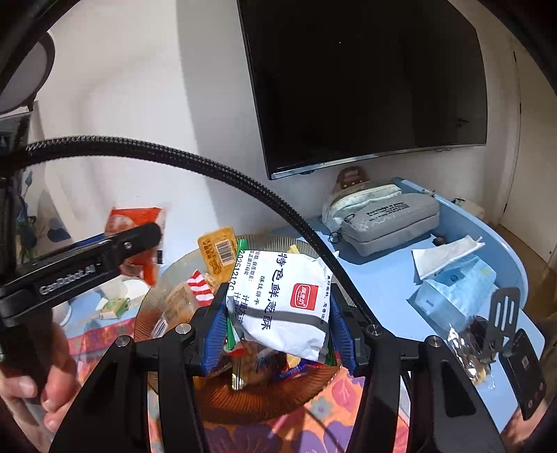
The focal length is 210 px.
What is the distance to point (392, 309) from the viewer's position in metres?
0.27

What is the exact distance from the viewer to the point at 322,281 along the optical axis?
108mm

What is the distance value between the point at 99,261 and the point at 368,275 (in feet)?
1.16

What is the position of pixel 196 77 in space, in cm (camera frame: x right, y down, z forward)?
(-13.3, -25.7, 26.5)

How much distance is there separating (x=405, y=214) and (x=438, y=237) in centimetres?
11.9

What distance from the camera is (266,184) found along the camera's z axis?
413 mm

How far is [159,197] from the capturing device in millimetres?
348

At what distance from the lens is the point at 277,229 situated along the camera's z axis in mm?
477

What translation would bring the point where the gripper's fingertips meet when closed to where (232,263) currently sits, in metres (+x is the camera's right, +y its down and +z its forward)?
(-0.065, 0.006, 0.169)

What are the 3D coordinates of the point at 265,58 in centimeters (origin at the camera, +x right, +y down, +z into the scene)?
(-1.5, -22.8, 20.9)

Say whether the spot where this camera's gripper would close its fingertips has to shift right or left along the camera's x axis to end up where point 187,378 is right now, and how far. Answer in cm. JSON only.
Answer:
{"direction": "left", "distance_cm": 2.9}

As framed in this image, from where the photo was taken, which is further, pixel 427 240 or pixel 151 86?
pixel 427 240

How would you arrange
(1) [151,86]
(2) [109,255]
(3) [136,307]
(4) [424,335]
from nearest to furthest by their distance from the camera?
(2) [109,255]
(4) [424,335]
(1) [151,86]
(3) [136,307]

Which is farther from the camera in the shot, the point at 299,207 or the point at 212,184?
the point at 299,207

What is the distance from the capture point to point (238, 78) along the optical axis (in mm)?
289

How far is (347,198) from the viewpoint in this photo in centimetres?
39.3

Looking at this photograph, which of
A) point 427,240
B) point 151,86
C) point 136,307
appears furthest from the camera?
point 427,240

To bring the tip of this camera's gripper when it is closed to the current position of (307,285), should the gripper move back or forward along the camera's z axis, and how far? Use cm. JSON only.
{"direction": "back", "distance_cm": 2.3}

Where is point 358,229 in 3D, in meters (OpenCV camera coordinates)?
(0.132, -0.006, 0.327)

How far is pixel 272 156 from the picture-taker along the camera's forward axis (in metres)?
0.29

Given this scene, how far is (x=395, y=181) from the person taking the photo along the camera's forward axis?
439mm

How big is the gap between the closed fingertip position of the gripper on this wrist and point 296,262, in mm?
28

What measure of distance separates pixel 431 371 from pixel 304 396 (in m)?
0.13

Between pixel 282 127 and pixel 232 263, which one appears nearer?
pixel 282 127

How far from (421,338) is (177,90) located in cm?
52.4

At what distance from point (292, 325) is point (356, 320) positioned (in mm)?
32

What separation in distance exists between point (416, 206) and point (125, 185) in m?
0.53
